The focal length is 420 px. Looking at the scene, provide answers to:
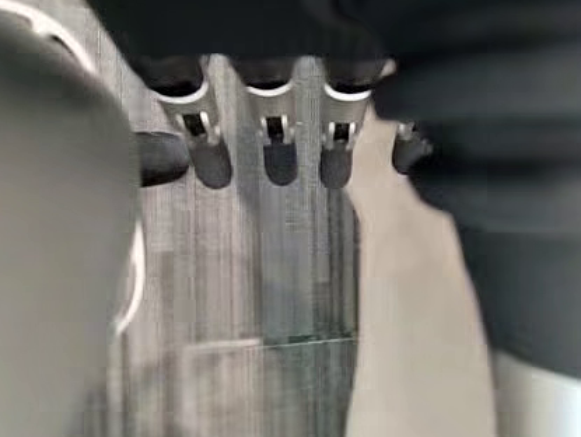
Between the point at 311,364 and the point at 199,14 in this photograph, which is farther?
the point at 311,364

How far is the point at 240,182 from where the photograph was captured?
1.994 feet

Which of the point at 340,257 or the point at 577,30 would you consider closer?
the point at 577,30

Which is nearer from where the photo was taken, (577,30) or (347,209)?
(577,30)

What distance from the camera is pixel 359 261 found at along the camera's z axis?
2.064 ft

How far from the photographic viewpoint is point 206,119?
13.7cm

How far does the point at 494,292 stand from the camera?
0.067m

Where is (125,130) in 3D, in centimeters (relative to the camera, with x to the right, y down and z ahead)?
(-6.7, -3.6, 17.9)

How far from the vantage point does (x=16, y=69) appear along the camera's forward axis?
124mm

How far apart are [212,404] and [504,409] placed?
586mm

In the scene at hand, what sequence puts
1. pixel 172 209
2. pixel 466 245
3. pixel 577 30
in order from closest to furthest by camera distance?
pixel 577 30 < pixel 466 245 < pixel 172 209

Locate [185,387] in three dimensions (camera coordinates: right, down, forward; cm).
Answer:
(-14.2, 23.1, 58.9)

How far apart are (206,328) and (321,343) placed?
0.166 m

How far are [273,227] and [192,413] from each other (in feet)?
0.911

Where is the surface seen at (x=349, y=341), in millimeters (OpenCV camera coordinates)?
(88, 183, 624)

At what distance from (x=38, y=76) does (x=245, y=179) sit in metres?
0.477

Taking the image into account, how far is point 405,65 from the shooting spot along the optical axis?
64 millimetres

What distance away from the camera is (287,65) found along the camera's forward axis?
0.125m

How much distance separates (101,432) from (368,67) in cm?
61.9

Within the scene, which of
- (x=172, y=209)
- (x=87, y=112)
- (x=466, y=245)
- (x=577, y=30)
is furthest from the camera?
(x=172, y=209)

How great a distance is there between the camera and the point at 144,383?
58.2cm

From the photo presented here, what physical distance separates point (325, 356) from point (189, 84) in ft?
1.840

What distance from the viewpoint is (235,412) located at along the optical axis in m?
0.598
